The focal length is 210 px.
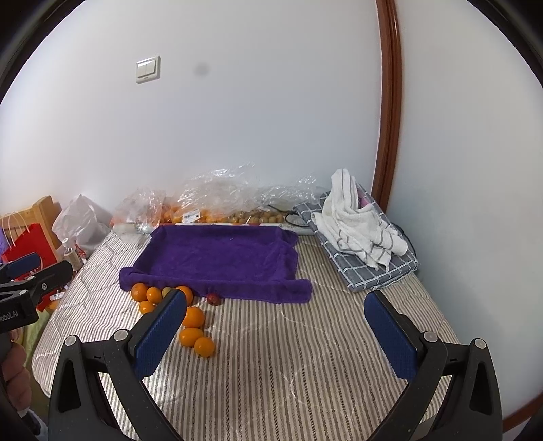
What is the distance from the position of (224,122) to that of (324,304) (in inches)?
22.24

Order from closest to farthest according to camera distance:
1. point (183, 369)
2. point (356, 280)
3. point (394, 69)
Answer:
point (183, 369), point (356, 280), point (394, 69)

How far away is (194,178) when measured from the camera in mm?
620

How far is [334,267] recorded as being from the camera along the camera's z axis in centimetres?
46.6

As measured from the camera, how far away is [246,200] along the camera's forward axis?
604 millimetres

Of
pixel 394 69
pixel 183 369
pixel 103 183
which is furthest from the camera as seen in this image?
pixel 103 183

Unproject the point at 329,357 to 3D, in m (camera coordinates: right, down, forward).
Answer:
(0.083, 0.198, 0.276)

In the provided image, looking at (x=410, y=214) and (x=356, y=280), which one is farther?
(x=410, y=214)

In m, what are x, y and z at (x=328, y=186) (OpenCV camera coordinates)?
(0.165, -0.139, 0.631)

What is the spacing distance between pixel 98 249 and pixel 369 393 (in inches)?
29.51

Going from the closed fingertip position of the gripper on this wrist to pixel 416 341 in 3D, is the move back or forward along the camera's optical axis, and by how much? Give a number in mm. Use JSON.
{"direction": "back", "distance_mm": 69}

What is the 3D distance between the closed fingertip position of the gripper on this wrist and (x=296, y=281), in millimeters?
256

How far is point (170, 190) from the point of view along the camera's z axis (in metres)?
0.646

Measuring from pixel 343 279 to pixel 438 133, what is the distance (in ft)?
1.533

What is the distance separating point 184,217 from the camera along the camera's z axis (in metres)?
0.592

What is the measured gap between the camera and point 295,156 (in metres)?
0.642

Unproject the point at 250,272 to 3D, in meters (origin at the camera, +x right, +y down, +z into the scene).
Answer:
(-0.054, 0.090, 0.439)

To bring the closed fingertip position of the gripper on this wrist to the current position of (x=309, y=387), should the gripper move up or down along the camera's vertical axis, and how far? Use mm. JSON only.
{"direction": "down", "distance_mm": 187}

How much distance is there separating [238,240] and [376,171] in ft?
1.774

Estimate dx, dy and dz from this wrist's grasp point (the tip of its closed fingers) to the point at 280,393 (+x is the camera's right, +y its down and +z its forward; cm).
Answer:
(0.6, 19.0, 9.7)

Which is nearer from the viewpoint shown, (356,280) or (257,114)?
(356,280)

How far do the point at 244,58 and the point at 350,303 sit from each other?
70.6cm

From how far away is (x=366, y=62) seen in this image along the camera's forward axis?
482 mm

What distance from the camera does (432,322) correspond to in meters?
0.311

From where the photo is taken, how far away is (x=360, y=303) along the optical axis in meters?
0.371

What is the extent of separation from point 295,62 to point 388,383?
31.43 inches
